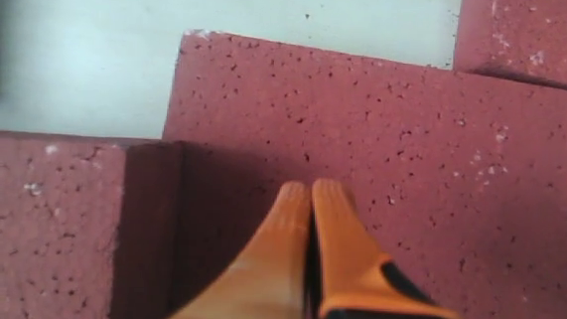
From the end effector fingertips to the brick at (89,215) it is 6 cm.
